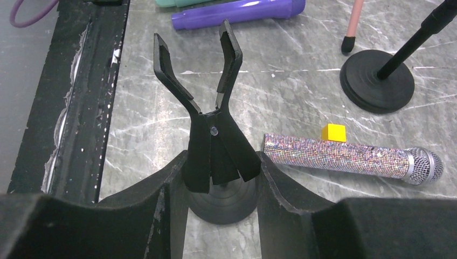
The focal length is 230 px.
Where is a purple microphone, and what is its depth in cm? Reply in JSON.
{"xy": [246, 10], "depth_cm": 39.9}
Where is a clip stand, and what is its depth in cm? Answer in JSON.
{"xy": [222, 158], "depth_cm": 11.4}
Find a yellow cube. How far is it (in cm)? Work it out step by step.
Location: (333, 130)
Opposite edges: (322, 131), (345, 133)
Size in pixels = sqrt((345 - 322)^2 + (133 - 131)^2) = 23 px
True size: about 3.1 cm
Distance = focal length * true size / size in pixels = 230 * 3.1 / 23 = 31.0 cm
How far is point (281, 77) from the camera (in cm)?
38.7
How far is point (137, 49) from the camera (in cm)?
40.2
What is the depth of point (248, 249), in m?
0.292
